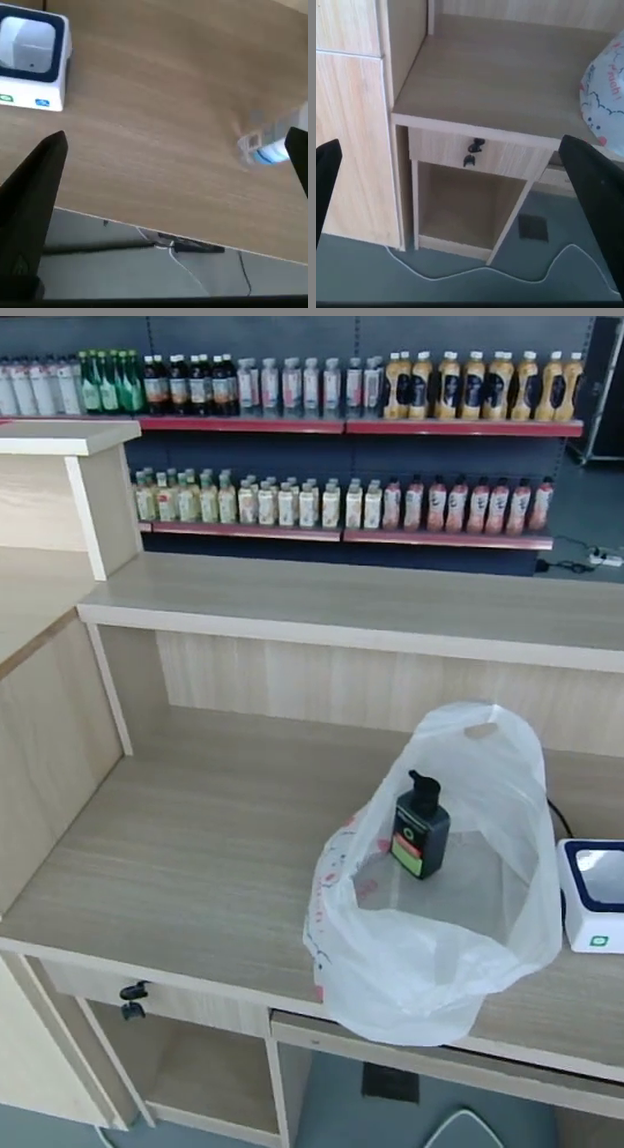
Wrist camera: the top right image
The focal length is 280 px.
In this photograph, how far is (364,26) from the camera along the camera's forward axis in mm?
394

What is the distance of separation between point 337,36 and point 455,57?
30.6cm

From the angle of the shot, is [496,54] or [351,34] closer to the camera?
[351,34]

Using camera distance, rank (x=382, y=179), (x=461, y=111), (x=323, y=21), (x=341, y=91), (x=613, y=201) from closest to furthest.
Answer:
1. (x=613, y=201)
2. (x=323, y=21)
3. (x=341, y=91)
4. (x=461, y=111)
5. (x=382, y=179)

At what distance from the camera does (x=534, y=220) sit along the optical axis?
3.827 feet

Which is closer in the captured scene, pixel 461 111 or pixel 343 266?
pixel 461 111

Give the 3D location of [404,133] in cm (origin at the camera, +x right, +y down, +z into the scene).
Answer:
(-14.5, -4.4, 61.2)

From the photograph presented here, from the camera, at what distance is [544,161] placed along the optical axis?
588 millimetres

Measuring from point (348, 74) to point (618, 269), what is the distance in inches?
18.41

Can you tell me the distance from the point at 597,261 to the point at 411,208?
719mm

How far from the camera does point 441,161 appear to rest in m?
0.61

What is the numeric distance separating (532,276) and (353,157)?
30.50 inches

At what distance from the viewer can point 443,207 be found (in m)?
1.02

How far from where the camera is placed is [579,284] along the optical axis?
3.450 ft

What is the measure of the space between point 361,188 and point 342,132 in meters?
0.20

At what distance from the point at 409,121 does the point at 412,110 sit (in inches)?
0.85

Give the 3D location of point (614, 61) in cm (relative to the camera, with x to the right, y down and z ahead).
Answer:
(23.9, -15.5, 52.0)

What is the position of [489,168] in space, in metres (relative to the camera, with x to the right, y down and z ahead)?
(0.039, 0.033, 0.617)

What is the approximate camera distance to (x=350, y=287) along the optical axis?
0.90 m

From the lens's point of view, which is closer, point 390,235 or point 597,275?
point 390,235

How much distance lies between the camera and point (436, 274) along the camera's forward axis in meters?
0.98

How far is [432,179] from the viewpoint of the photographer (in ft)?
3.55

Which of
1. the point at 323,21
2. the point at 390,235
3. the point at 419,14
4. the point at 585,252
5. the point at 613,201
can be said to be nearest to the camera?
the point at 613,201
